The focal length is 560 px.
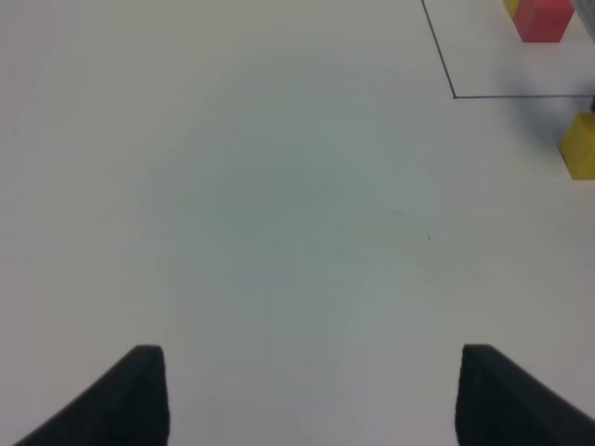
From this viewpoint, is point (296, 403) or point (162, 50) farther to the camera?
point (162, 50)

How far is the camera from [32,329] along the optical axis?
366 mm

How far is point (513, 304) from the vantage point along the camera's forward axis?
1.278 feet

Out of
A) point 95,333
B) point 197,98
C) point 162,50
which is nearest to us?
point 95,333

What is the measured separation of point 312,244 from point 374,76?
0.20m

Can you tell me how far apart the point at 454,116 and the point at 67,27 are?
14.74 inches

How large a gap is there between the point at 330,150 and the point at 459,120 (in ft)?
0.39

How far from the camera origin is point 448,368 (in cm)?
36.1

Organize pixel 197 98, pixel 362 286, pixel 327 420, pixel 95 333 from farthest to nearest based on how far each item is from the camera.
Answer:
pixel 197 98
pixel 362 286
pixel 95 333
pixel 327 420

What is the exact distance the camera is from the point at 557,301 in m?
0.39

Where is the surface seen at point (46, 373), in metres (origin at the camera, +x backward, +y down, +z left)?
(-0.350, 0.094, 0.153)

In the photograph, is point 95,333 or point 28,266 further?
point 28,266

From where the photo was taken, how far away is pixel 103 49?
0.53m

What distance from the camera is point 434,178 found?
45.4cm

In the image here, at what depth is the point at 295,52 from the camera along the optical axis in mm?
540

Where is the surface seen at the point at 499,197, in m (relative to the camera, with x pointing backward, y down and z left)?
(-0.445, -0.018, -0.159)

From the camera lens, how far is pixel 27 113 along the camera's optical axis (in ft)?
1.57

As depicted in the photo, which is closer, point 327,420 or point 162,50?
point 327,420

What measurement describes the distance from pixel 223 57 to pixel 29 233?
238 millimetres

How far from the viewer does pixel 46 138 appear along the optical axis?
18.26 inches

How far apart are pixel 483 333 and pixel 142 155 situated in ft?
0.95

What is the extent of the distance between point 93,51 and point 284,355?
13.64 inches

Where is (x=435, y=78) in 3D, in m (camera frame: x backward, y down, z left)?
(-0.524, -0.131, -0.128)
